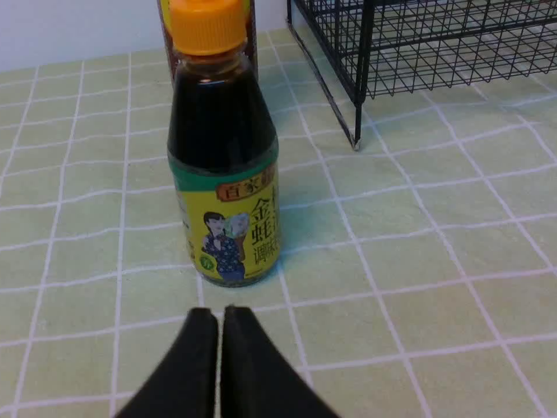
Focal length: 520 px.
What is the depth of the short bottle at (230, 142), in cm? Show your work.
Physical span ≈ 5.3 cm
Edges: (167, 144), (277, 141)
Apparent span = √((277 - 167)² + (144 - 141)²) = 110 px
Distance from the camera = focal length × physical span / apparent span = 520 × 5.3 / 110 = 25.1 cm
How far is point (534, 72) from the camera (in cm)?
42.2
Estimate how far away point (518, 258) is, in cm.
29.2
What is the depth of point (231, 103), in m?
0.225
